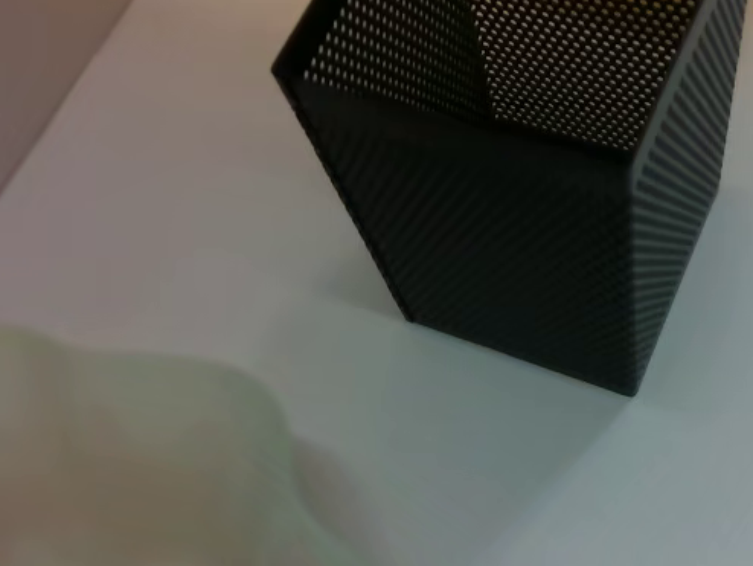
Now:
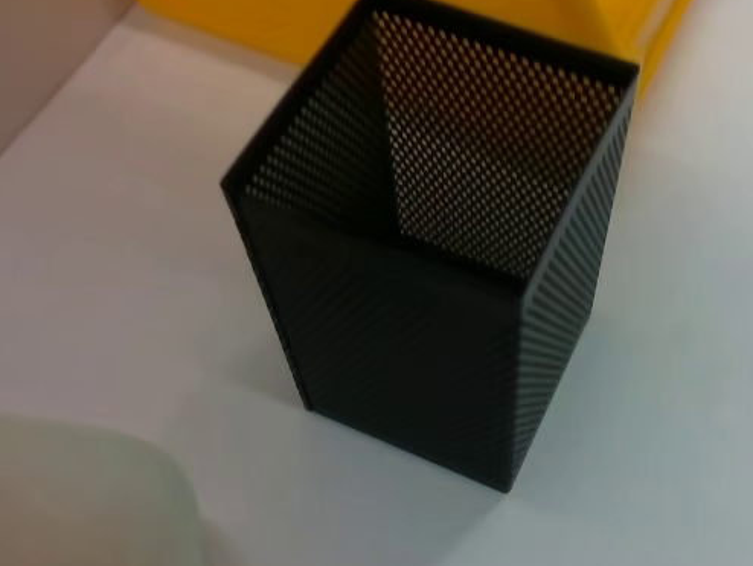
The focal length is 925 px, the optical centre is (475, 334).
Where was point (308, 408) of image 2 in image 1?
[409, 319]
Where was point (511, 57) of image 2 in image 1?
out of view
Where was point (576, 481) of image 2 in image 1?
[711, 379]
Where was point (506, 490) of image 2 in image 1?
[632, 394]
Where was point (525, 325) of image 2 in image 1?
[636, 203]
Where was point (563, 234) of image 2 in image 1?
[677, 90]
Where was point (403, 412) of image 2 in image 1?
[509, 316]
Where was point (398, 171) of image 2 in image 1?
[486, 46]
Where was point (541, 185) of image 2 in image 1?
[650, 39]
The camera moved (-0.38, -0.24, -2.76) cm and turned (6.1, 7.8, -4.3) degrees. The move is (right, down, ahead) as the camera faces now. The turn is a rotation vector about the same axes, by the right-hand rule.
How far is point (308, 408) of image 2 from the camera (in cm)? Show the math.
Same point in image 1: (409, 319)
Lens distortion: small
Corrected for the turn = (409, 319) rotated by (-6.1, -7.8, 4.3) degrees = (278, 409)
Shift in x = 278 - 308 = -30 px
Pixels from centre = 278 - 475 = -197 px
Depth = (focal length * move right - pixels from centre * move ahead) / shift = (925 * (-0.38) - (-197) * (-2.76)) / (-30) = (-351.5 - 543.72) / (-30) = -895.22 / (-30) = 29.8 cm
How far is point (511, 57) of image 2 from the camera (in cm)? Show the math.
Same point in image 1: out of view, so can't triangulate
Depth by eye ~ 23.1 cm
